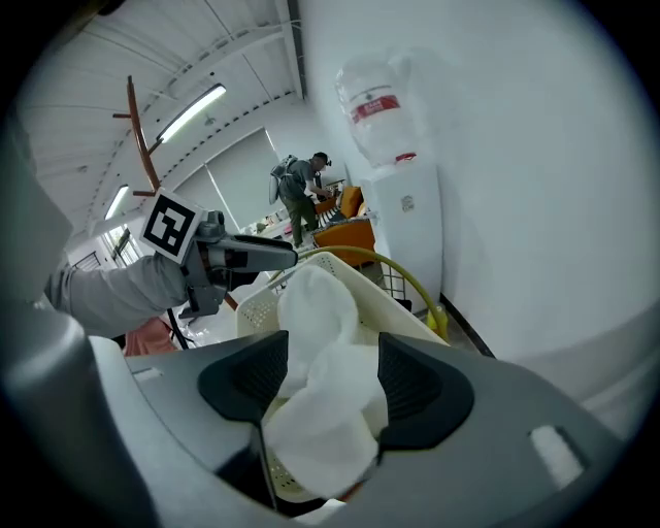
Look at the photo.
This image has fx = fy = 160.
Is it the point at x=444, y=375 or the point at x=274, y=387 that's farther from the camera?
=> Of the point at x=444, y=375 and the point at x=274, y=387, the one sitting further away is the point at x=274, y=387.
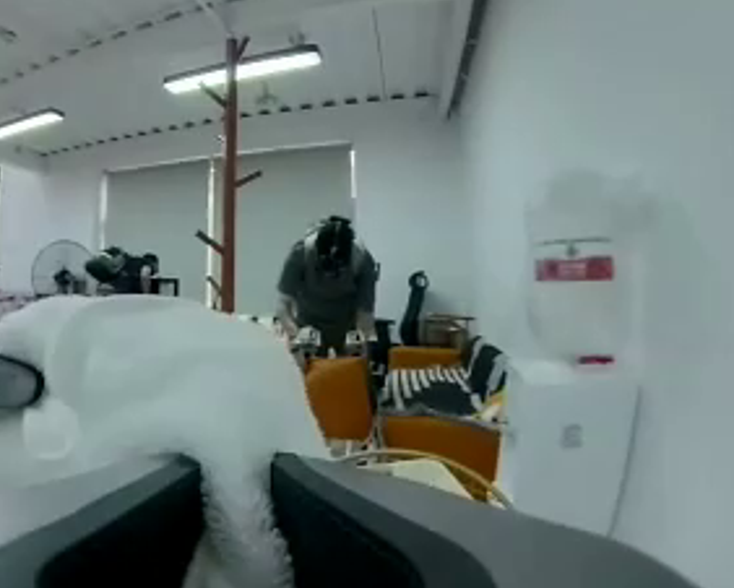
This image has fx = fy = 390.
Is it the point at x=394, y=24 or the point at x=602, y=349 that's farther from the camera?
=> Of the point at x=394, y=24 and the point at x=602, y=349, the one sitting further away is the point at x=394, y=24.
